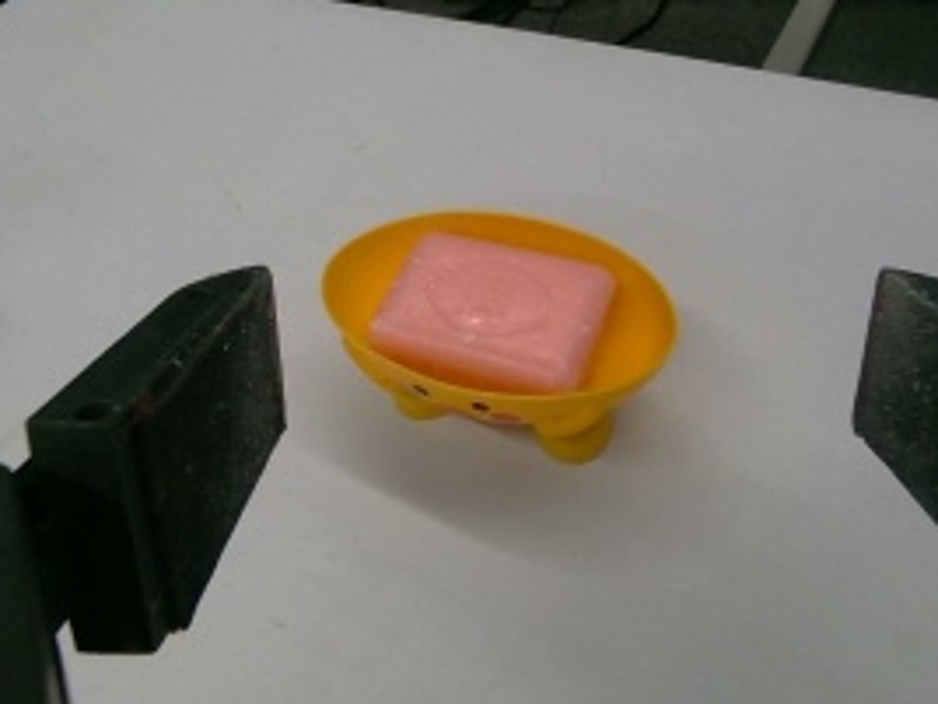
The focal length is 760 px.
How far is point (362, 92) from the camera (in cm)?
43.7
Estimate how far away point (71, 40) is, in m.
0.520
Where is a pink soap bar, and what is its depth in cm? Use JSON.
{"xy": [488, 320], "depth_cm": 25.3}
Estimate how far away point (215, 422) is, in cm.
7.8
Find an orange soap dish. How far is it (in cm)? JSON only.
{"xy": [572, 415], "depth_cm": 23.8}
